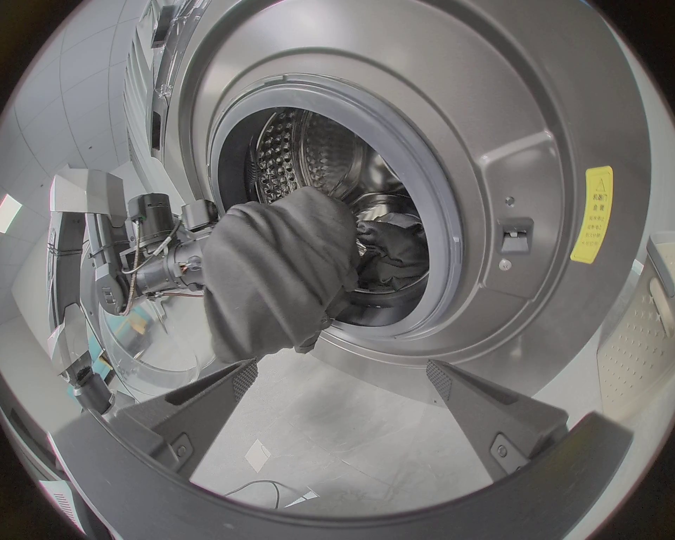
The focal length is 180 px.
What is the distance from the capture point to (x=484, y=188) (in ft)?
0.244

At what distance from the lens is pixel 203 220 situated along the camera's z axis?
174 millimetres

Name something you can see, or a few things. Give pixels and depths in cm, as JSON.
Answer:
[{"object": "garment", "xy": [282, 268], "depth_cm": 12.6}]

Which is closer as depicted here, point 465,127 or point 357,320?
point 465,127

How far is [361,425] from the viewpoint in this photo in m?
0.398

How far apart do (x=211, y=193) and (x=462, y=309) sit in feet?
1.078

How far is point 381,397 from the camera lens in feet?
1.444

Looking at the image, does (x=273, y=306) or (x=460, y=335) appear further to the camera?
(x=460, y=335)

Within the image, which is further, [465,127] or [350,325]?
[350,325]

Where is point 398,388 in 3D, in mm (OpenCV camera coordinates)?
(144, 285, 378)

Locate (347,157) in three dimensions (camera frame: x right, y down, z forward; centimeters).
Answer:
(2.2, -26.1, 38.5)

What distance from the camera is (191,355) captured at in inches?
13.23

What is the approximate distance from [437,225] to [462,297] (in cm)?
6.7

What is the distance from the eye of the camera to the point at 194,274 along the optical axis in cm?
17.0

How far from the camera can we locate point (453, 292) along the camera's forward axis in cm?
12.7

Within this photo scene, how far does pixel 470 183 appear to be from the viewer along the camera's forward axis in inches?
3.05

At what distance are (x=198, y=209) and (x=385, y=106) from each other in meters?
0.207

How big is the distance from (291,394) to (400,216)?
2.135 feet
